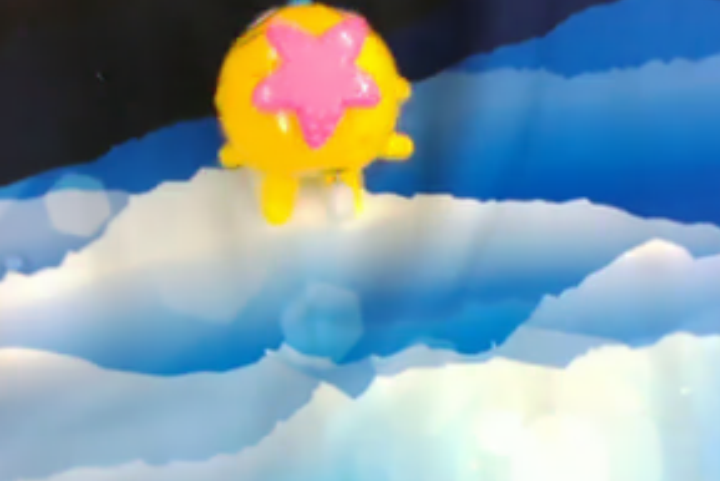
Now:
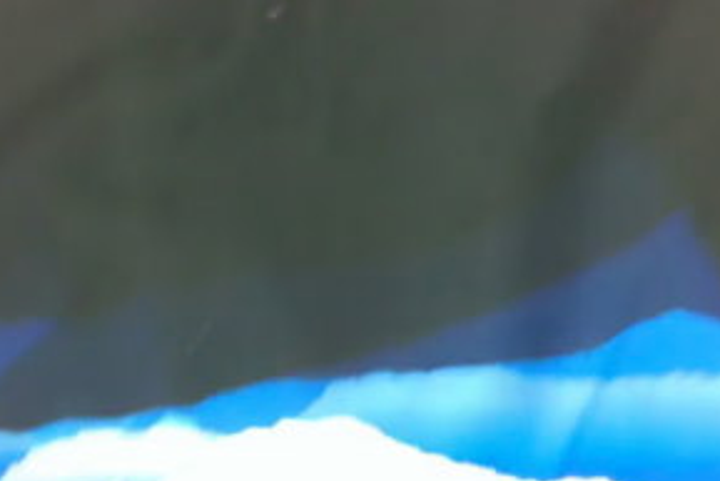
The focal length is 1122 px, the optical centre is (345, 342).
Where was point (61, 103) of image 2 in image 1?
out of view
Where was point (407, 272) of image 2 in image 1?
out of view
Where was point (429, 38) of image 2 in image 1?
out of view
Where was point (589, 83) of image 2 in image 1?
out of view
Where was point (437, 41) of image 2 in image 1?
out of view
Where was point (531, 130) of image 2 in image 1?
out of view
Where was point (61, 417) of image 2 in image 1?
out of view
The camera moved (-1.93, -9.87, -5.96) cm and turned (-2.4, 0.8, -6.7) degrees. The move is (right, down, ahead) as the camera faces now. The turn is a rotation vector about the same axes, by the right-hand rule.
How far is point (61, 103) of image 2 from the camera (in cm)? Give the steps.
Same point in image 1: out of view, so can't triangulate
Depth: about 38.1 cm
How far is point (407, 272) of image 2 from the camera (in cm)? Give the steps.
Same point in image 1: out of view, so can't triangulate
Depth: about 39.2 cm
